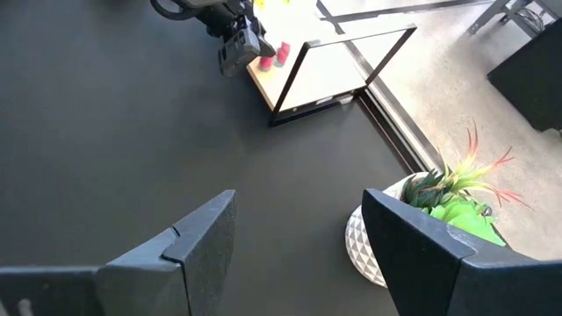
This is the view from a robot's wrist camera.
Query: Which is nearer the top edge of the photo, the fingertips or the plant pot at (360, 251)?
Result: The fingertips are closer to the top edge than the plant pot at (360, 251).
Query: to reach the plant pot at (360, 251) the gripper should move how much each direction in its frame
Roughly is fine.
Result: Move 4 inches right, 8 inches down and 9 inches forward.
